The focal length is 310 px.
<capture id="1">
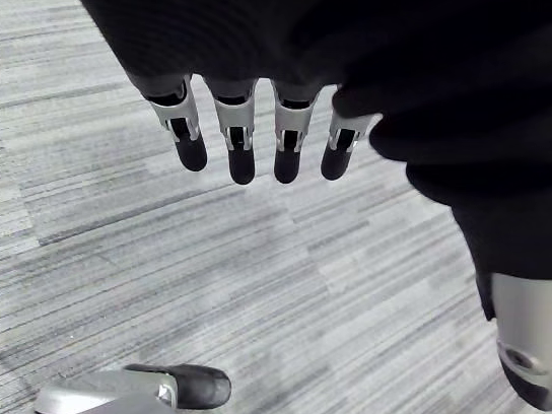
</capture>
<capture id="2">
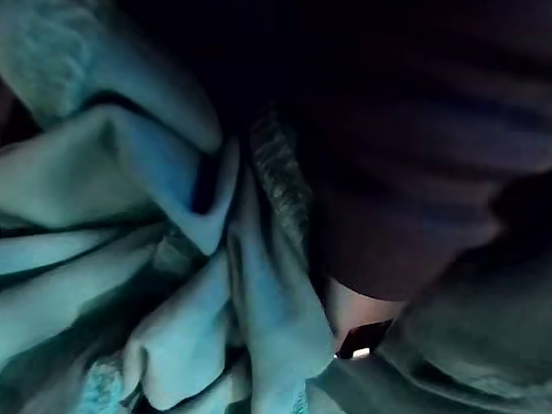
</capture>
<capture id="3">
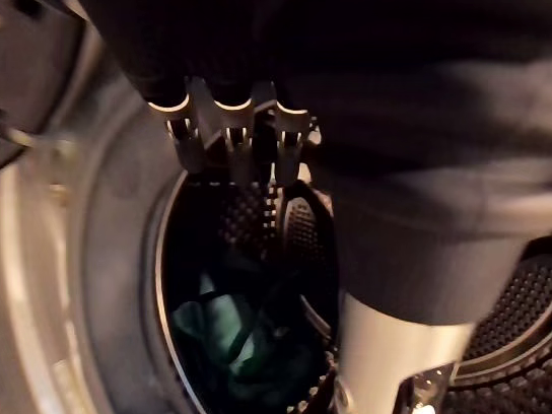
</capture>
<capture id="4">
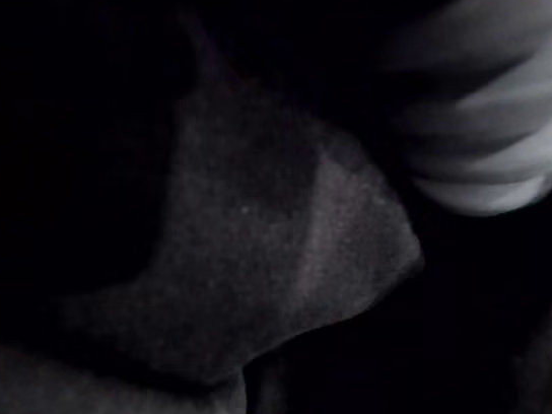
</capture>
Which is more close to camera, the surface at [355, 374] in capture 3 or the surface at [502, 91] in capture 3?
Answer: surface at [502, 91] in capture 3
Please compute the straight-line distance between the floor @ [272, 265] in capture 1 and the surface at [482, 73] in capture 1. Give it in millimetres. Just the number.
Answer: 603
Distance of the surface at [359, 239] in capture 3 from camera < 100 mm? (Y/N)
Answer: Y
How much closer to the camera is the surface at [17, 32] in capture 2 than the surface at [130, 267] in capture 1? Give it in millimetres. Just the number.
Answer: 512
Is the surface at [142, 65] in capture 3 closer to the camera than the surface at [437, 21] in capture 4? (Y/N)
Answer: N
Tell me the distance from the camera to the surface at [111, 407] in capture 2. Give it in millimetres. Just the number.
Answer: 77
